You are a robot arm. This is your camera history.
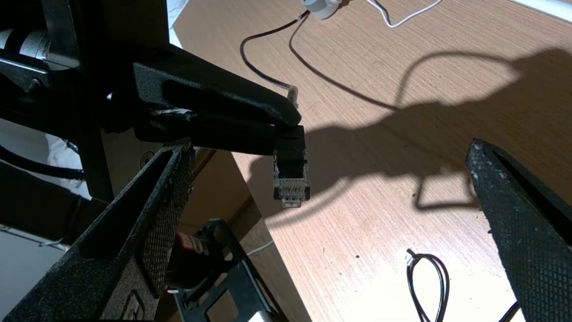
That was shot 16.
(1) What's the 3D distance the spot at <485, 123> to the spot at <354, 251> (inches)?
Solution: 8.0
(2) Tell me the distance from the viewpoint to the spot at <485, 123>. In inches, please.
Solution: 14.6
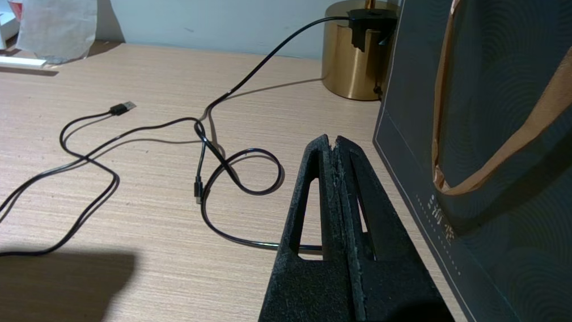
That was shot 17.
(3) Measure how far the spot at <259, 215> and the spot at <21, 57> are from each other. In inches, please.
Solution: 18.8
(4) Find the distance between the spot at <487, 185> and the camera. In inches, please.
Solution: 10.1
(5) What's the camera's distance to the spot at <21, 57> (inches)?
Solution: 22.7
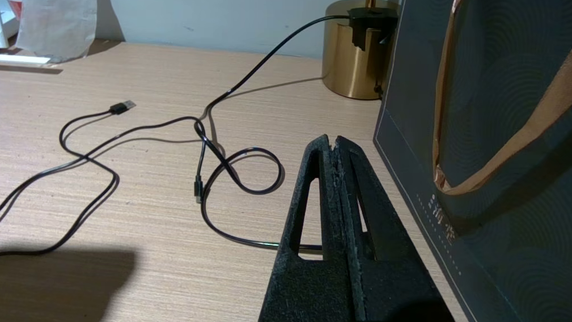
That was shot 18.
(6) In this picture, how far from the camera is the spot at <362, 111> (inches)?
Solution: 20.3
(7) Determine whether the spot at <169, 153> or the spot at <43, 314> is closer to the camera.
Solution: spot at <43, 314>
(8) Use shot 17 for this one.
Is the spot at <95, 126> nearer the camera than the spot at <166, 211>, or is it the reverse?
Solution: spot at <166, 211>
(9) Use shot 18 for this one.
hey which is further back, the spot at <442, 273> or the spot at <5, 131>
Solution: spot at <5, 131>
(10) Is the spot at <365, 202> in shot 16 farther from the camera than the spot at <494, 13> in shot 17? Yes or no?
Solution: yes
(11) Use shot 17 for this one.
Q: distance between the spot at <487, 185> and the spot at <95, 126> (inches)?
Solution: 18.1
